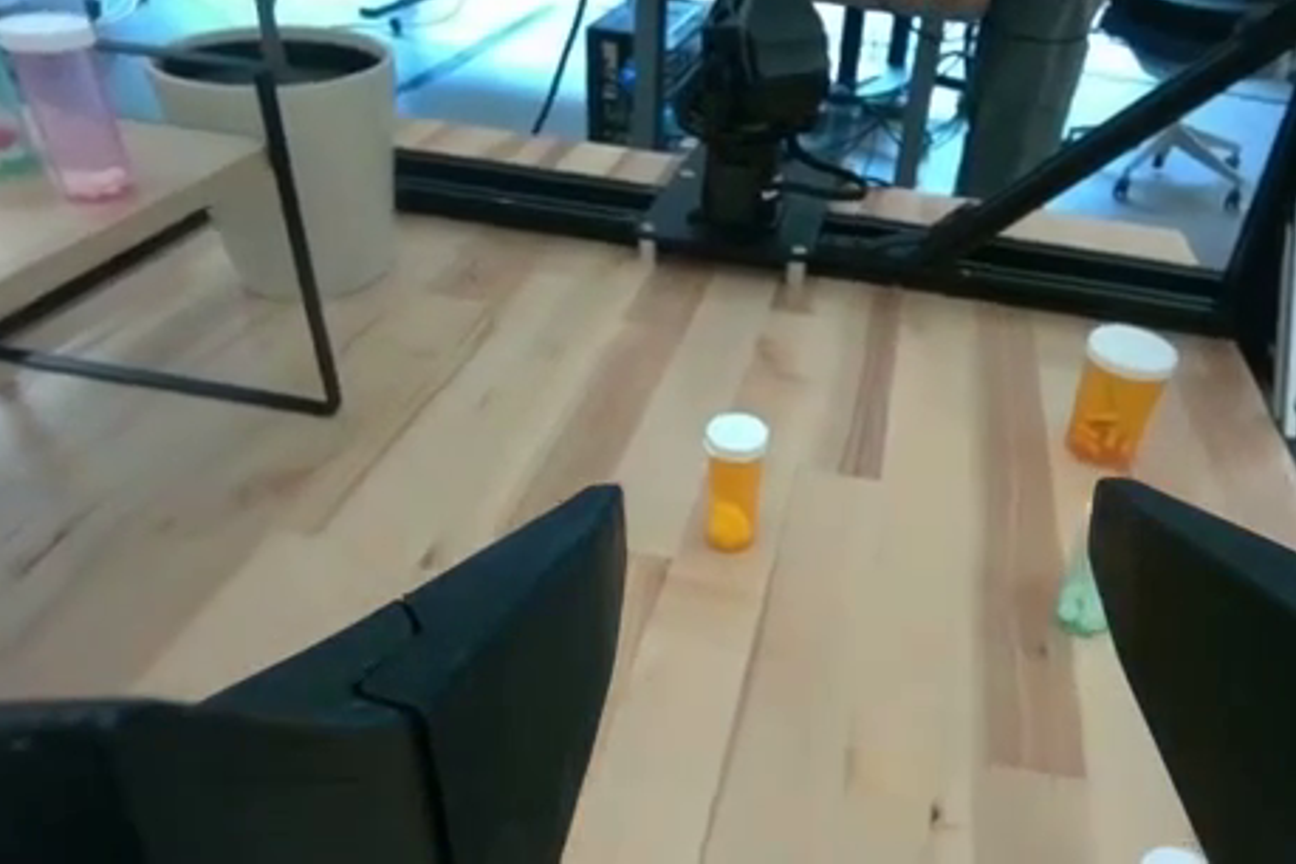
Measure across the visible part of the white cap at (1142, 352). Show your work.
Real size: about 4.6 cm
Opposite edges: (1088, 352), (1176, 352)
Apparent size = 1176 - 1088 = 88 px
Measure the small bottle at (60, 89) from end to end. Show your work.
Real size: about 6.4 cm
Opposite edges: (40, 12), (89, 198)
Apparent size = sqrt((89 - 40)^2 + (198 - 12)^2) = 192 px
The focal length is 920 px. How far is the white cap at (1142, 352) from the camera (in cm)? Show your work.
Depth = focal length * real size / apparent size = 920 * 4.6 / 88 = 48.1 cm
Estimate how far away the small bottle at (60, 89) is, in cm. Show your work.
Depth = focal length * real size / apparent size = 920 * 6.4 / 192 = 30.7 cm
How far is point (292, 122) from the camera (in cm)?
49.9
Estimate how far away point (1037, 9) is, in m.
2.053
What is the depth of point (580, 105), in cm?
304.6
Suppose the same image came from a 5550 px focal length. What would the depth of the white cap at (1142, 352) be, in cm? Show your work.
Depth = focal length * real size / apparent size = 5550 * 4.6 / 88 = 290.1 cm
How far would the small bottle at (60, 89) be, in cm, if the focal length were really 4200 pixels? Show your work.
Depth = focal length * real size / apparent size = 4200 * 6.4 / 192 = 140.0 cm
